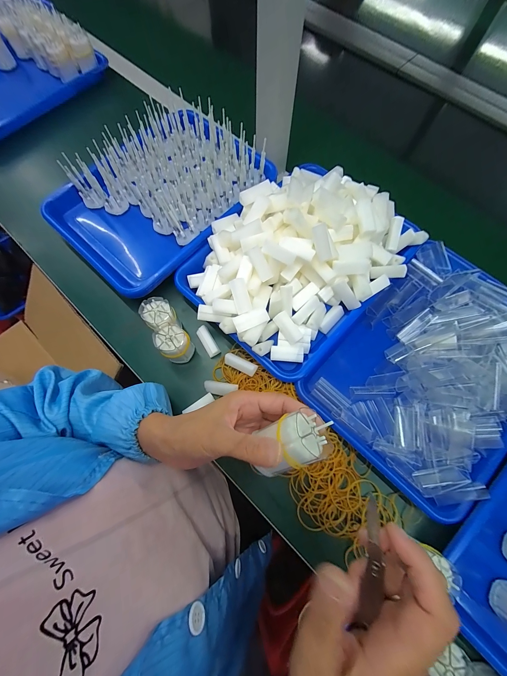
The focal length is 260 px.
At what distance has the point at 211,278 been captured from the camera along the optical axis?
36.3 cm

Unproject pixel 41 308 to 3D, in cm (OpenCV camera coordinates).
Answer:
(-49.6, -6.6, 60.0)

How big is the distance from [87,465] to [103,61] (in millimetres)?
803

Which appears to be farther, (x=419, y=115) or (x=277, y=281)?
(x=419, y=115)

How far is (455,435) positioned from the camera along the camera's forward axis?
31.1 cm

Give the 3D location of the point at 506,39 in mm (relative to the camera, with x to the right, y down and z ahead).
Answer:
(1395, -1631, 1507)

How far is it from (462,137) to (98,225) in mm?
778

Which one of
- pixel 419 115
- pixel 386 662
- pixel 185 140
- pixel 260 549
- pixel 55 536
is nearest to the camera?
pixel 386 662

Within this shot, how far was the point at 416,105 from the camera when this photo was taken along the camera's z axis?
61.0 centimetres

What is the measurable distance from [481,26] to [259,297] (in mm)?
1140

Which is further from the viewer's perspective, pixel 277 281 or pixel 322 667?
pixel 277 281

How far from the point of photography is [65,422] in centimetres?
27.7

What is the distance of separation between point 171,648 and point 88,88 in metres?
0.930

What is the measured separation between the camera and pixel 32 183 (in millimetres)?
535

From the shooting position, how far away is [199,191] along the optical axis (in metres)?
0.450

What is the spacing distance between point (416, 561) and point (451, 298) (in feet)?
1.146

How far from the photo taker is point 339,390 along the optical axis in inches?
13.83

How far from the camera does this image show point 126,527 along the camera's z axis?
0.704 feet

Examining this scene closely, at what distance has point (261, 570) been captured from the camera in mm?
402

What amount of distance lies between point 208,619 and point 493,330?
1.497 ft

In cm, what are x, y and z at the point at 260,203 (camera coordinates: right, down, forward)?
(1.0, -18.0, 35.8)

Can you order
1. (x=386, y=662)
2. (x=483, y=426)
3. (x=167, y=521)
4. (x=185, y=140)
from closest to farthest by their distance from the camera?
(x=386, y=662), (x=167, y=521), (x=483, y=426), (x=185, y=140)

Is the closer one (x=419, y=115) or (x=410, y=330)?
(x=410, y=330)
